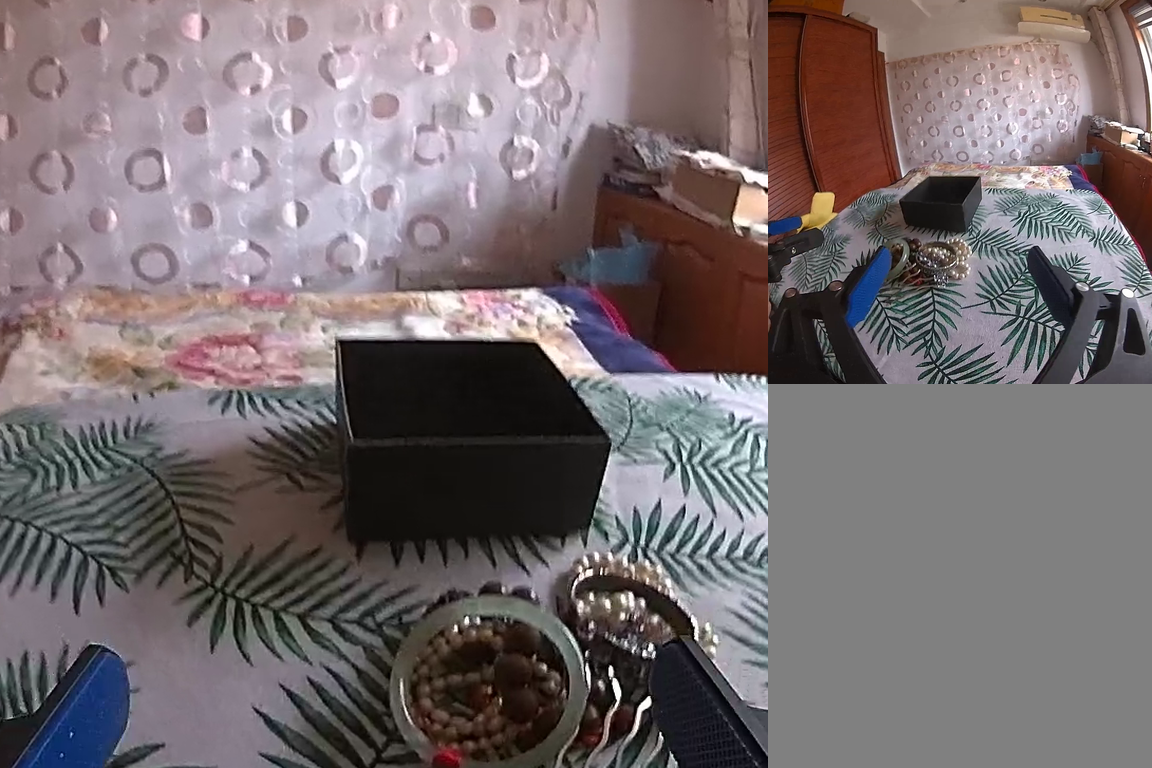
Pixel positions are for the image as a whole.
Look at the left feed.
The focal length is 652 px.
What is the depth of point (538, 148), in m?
2.01
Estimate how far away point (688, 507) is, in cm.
35.3
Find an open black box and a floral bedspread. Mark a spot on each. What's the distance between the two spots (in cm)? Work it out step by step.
Open black box: pixel (469, 449), depth ≈ 29.0 cm
Floral bedspread: pixel (224, 348), depth ≈ 124.3 cm
Offset across the image ≈ 42.6 cm
Depth offset = 124.3 − 29.0 = 95.3 cm
Straight-line distance = √(offset across the image² + depth offset²) = √(42.6² + 95.3²) = 104.4 cm
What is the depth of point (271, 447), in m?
0.39
